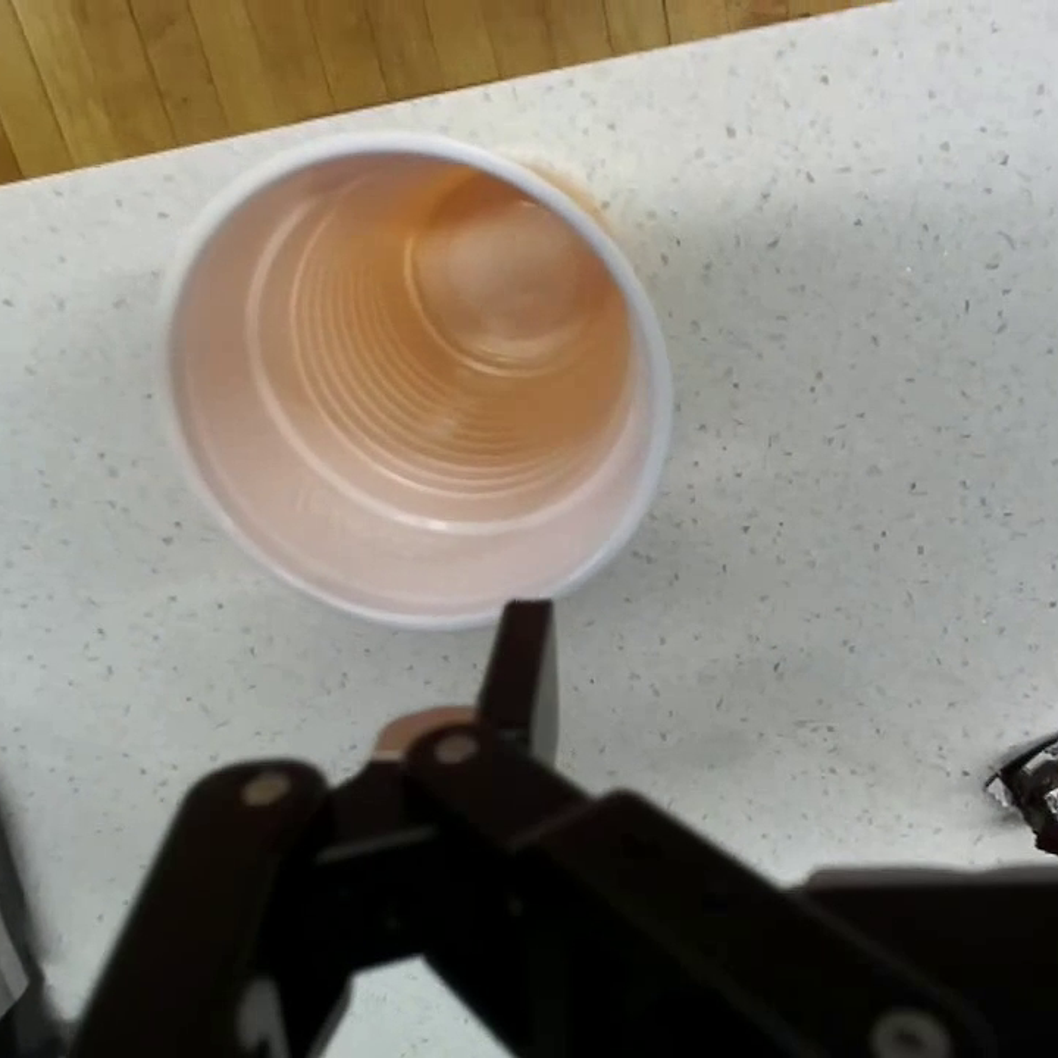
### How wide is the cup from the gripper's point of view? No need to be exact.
9 cm

